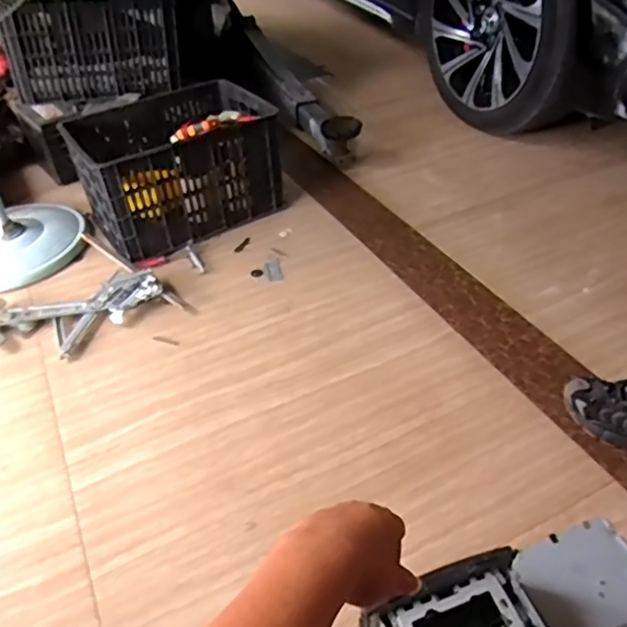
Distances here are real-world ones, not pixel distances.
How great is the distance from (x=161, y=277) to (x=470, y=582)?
3.334 ft

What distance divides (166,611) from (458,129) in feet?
6.098

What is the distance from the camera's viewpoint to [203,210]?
156.5 cm

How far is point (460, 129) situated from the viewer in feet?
6.968

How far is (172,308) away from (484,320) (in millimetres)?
711

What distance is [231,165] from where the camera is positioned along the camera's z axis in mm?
1534

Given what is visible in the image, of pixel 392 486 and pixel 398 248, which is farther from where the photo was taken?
pixel 398 248

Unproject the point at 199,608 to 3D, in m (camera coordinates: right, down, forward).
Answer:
(-0.162, 0.419, 0.828)

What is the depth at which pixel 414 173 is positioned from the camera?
2247mm

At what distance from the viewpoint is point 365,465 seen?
3.225ft

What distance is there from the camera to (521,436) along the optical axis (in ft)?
3.410

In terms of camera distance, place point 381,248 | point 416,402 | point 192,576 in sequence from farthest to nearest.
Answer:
point 381,248, point 416,402, point 192,576

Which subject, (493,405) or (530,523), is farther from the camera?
(493,405)

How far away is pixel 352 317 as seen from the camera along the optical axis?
4.256 ft

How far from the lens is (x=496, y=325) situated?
1275 mm

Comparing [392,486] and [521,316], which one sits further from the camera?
[521,316]

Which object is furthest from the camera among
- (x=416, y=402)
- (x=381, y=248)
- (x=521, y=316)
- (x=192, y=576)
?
(x=381, y=248)

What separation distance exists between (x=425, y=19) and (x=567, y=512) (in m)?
1.712

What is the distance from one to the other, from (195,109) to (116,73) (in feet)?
0.862

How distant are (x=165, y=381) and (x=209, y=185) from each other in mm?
587

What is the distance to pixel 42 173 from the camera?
194.3 centimetres

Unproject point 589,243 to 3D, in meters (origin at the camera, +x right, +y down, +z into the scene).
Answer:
(0.773, -0.196, 1.632)

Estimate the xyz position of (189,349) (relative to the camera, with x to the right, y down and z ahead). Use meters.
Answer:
(-0.268, 0.079, 1.263)
